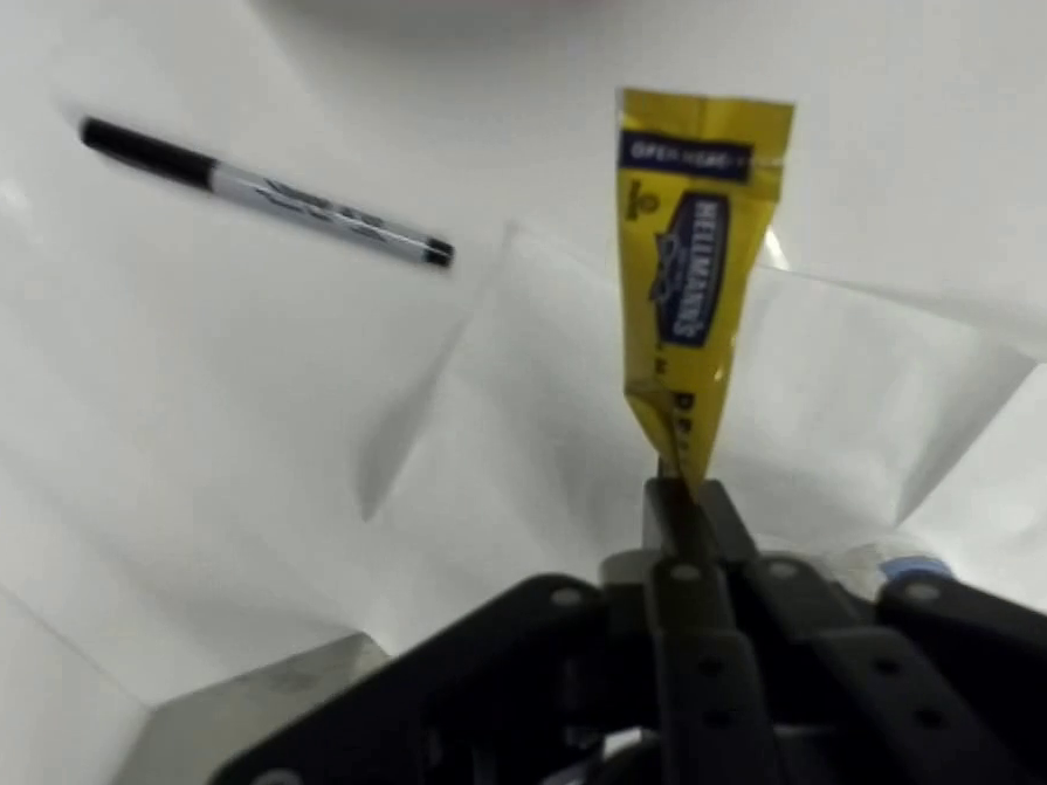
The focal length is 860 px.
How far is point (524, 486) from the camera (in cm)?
37.1
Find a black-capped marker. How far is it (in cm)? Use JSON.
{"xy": [267, 192], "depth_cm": 32.1}
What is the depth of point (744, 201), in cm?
14.1
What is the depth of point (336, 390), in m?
0.365
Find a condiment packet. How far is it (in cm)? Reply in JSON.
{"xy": [700, 259], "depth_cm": 14.7}
